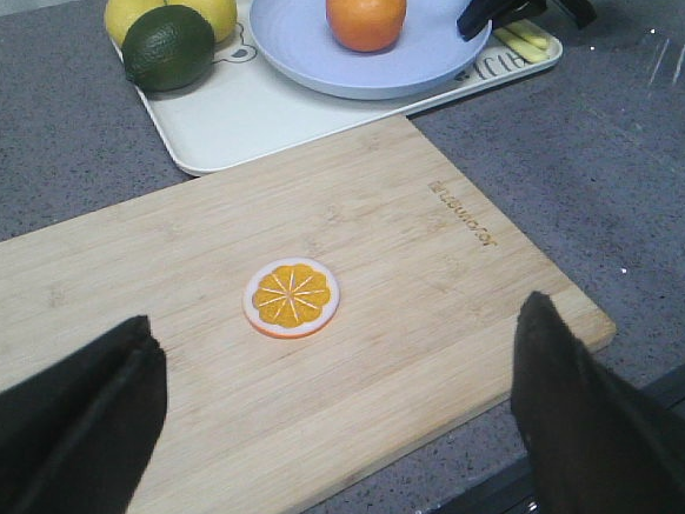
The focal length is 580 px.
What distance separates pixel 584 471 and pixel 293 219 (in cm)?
32.0

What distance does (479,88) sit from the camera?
50.7 cm

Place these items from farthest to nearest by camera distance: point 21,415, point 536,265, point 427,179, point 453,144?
point 453,144, point 427,179, point 536,265, point 21,415

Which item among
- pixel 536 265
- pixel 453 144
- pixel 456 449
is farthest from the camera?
pixel 453 144

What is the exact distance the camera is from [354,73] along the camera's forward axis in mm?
536

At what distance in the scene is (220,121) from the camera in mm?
489

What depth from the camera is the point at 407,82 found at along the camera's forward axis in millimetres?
483

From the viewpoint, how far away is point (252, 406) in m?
0.305

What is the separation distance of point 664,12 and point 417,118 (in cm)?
32.5

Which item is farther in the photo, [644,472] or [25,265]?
[25,265]

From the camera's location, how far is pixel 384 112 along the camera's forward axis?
0.495 metres

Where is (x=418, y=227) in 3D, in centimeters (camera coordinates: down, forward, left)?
(-2.0, 38.6, -5.1)

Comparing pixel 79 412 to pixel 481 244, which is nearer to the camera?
pixel 79 412

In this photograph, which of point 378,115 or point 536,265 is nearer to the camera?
point 536,265

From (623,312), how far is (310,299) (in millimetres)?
190

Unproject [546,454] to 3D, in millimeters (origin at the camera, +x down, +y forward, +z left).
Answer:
(33, 97, -34)

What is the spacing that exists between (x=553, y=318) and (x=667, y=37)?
23.12 inches

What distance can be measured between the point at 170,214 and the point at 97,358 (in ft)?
1.058

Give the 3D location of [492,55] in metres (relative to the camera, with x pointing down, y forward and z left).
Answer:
(-0.195, 0.551, -0.145)

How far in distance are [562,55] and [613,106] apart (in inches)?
3.57

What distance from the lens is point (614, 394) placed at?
0.266 feet

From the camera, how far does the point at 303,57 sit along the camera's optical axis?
0.559 m

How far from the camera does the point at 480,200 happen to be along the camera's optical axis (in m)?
0.399
